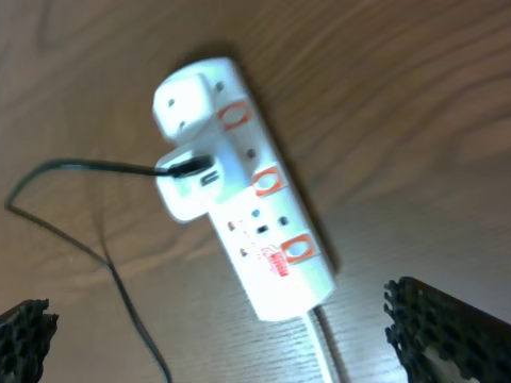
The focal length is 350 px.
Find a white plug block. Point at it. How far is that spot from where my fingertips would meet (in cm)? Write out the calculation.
Where the fingertips would meet: at (204, 316), depth ≈ 9.5 cm
White plug block: at (283, 280), depth ≈ 26.0 cm
Ahead = object depth - fingertip depth = 26.0 - 9.5 = 16.5 cm
Right of the fingertips ≈ 5.9 cm
Down from the fingertips ≈ 3.3 cm
Straight-line distance = sqrt(ahead^2 + right^2 + down^2) = sqrt(16.5^2 + 5.9^2 + 3.3^2) = 17.8 cm
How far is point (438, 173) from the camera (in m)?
0.229
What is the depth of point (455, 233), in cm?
23.1
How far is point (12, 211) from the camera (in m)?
0.422
